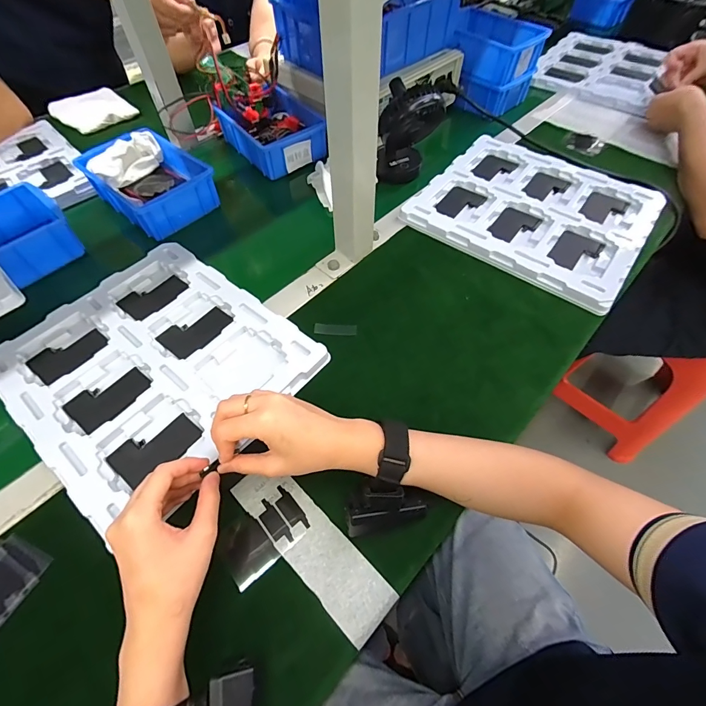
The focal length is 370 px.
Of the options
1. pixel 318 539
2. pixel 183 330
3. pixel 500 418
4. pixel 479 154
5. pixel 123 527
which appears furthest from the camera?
pixel 479 154

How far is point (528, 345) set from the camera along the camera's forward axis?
0.446m

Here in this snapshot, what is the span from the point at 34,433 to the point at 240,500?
228 millimetres

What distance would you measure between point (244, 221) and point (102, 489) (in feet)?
2.330

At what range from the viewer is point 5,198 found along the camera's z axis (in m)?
0.540

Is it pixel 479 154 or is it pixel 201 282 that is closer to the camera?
pixel 201 282

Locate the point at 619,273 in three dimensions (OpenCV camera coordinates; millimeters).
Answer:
(351, -105, 486)

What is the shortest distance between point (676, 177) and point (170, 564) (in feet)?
2.815

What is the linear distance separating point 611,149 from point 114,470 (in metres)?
0.908

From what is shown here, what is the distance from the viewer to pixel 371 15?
310 millimetres

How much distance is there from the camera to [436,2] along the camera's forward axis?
61.8cm

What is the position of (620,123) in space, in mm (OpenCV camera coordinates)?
(524, -449, 722)

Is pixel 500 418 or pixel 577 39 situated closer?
pixel 500 418

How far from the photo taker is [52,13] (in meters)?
0.841

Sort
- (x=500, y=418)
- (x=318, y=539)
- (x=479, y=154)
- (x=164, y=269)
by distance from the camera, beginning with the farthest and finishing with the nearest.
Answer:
1. (x=479, y=154)
2. (x=164, y=269)
3. (x=500, y=418)
4. (x=318, y=539)

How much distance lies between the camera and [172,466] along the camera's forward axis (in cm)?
29.3

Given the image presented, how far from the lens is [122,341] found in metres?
0.439

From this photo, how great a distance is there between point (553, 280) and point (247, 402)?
0.414m

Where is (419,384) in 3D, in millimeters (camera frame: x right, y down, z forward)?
(75, 35, 414)

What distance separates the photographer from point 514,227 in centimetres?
54.0

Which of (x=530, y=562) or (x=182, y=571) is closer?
(x=182, y=571)

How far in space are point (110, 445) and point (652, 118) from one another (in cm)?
102.0

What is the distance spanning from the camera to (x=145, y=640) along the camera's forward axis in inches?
9.49
